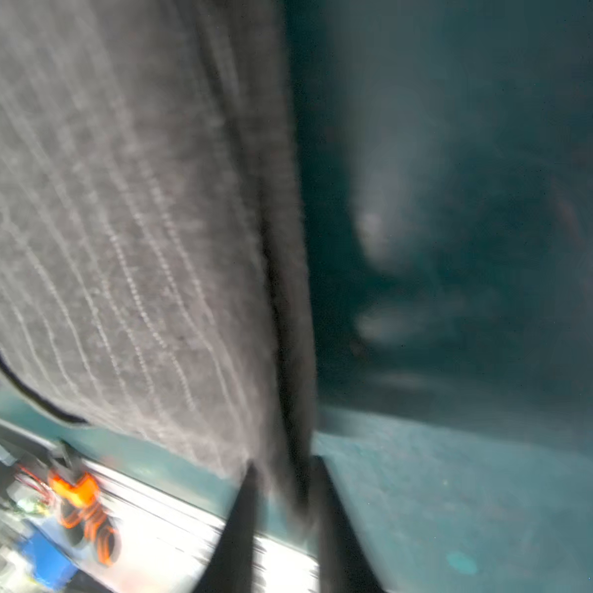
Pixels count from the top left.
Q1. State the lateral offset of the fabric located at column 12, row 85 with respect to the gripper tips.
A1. 0.041 meters left or so.

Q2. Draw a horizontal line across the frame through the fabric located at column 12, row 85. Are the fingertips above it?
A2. No.

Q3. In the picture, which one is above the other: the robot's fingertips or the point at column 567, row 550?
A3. The robot's fingertips appear above the point at column 567, row 550 in the picture.

